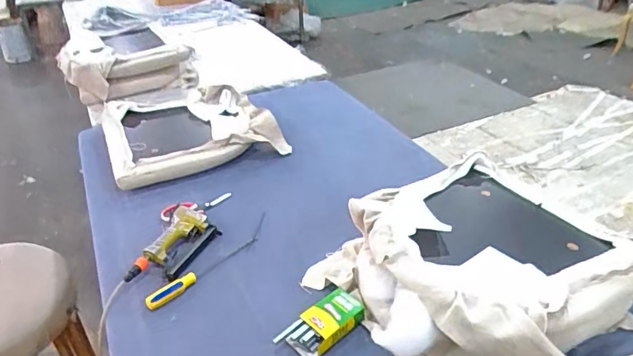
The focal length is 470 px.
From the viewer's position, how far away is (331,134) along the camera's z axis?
163.5 cm

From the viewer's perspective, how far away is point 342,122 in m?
1.68

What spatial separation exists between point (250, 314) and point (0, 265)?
33.89 inches

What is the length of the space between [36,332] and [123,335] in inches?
21.14

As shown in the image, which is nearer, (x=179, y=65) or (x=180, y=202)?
(x=180, y=202)

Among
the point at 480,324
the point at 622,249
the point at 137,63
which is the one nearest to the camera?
the point at 480,324

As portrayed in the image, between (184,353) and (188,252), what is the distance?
0.30m

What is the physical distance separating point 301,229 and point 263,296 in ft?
0.84

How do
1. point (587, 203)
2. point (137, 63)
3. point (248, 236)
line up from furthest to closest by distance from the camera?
point (587, 203) → point (137, 63) → point (248, 236)

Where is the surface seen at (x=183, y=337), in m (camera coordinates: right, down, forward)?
(-0.260, 0.312, 0.925)

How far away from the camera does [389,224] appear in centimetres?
97.0

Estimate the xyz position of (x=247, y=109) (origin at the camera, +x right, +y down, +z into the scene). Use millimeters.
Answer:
(-246, -242, 1678)

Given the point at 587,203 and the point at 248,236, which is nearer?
the point at 248,236

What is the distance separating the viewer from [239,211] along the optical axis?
1.31 metres

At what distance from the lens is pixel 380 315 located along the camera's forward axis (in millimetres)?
923

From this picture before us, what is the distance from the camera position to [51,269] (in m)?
1.40

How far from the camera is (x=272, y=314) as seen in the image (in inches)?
38.19

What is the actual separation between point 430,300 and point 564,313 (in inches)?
8.47

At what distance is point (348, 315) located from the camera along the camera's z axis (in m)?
0.94

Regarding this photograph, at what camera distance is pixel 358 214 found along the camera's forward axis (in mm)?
1021

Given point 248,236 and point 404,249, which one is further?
point 248,236

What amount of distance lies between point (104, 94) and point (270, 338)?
1421 mm

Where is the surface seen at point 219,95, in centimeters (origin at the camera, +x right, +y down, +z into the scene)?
(-35.4, -30.2, 172.8)
